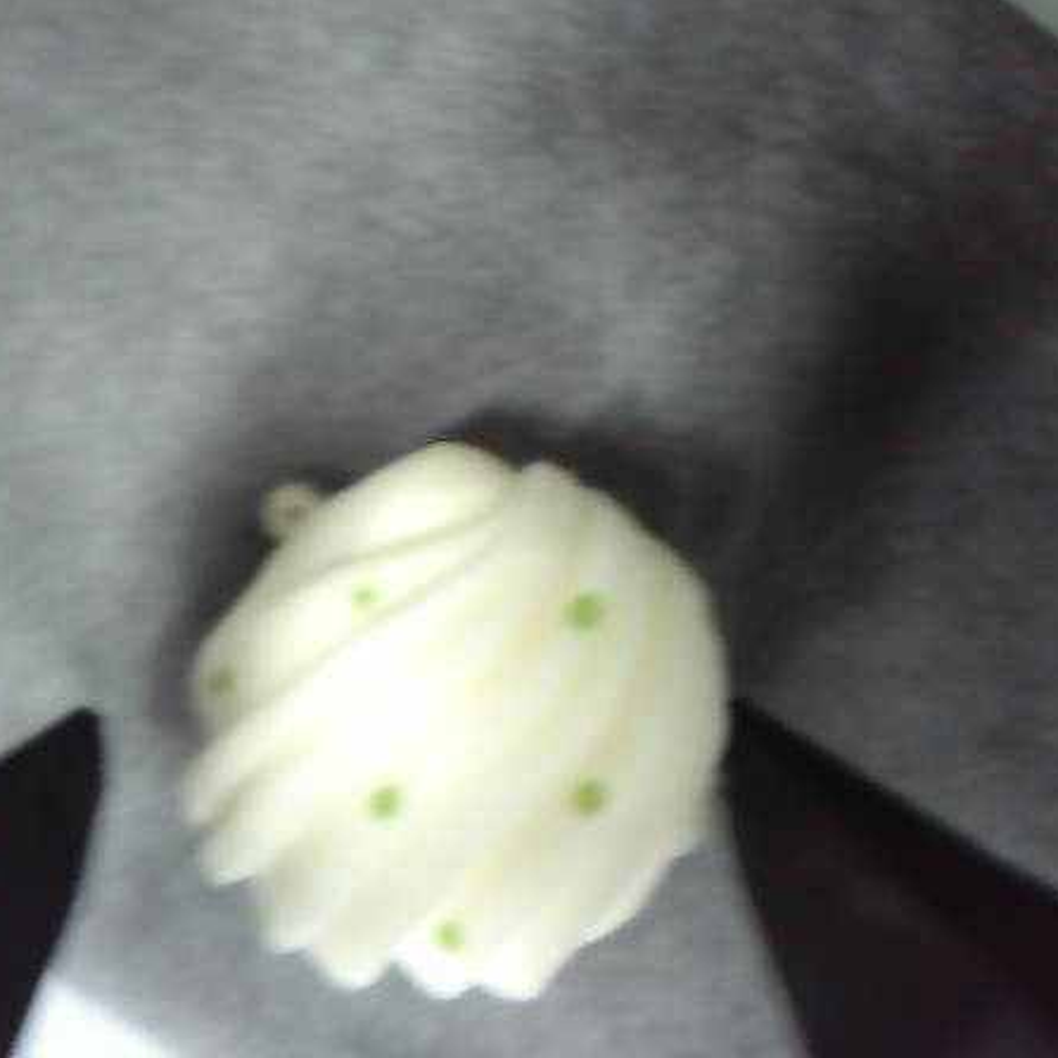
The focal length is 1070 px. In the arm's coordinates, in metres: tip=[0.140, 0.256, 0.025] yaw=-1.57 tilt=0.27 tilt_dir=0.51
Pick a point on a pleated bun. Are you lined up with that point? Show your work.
Pleated bun: pixel (461, 715)
Going straight down, the gripper lands at: (416, 742)
Offset right in the picture ≈ 0.007 m
Offset up in the picture ≈ 0.012 m
Picture right, in the arm's axes = (cos(yaw), sin(yaw)) = (cos(-1.57), sin(-1.57)) = (0.001, -1.000)
Picture up, in the arm's axes = (-sin(yaw), cos(yaw)) = (1.000, 0.001)
Move = offset right * picture right + offset up * picture up = 0.007 * (0.001, -1.000) + 0.012 * (1.000, 0.001) = (0.012, -0.007) m
Goal = tip + move = (0.140, 0.256) + (0.012, -0.007) = (0.152, 0.249) m
Length of the move = sqrt(0.012^2 + (-0.007)^2) = 0.014 m
Lined up (within 0.02 m)? 0.014 < 0.02, so yes
